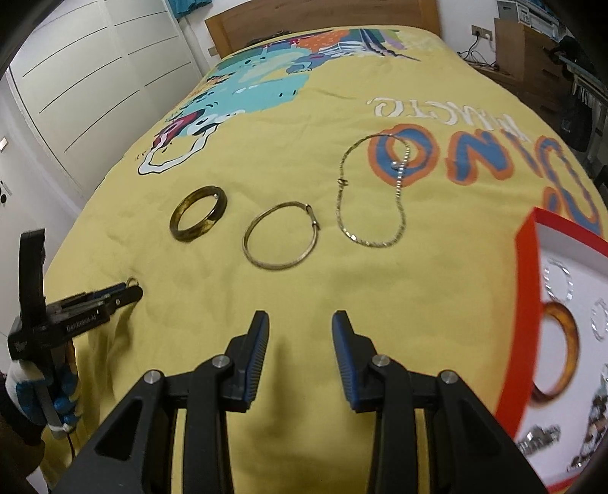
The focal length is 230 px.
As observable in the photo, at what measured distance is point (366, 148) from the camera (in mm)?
233

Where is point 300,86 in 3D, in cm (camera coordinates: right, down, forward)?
(0.0, -39.1, 43.5)

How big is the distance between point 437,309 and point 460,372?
0.148 feet

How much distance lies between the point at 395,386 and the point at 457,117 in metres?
0.370

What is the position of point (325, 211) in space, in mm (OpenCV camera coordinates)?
(21, -38, 196)

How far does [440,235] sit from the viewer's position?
157mm

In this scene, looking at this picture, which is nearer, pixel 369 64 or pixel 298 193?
pixel 298 193

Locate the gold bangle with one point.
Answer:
(281, 240)

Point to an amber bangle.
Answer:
(559, 353)

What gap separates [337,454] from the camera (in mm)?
96

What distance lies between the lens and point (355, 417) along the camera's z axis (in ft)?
0.353

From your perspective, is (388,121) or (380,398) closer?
(380,398)

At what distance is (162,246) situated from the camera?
23.4 centimetres

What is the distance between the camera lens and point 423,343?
0.398 ft

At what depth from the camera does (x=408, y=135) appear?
0.767ft

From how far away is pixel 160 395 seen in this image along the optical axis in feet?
0.176

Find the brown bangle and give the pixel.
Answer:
[198,218]

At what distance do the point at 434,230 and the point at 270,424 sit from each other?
0.181m

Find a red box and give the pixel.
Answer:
(526, 304)

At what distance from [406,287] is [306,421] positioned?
106 mm

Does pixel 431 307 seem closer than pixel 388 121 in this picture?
Yes
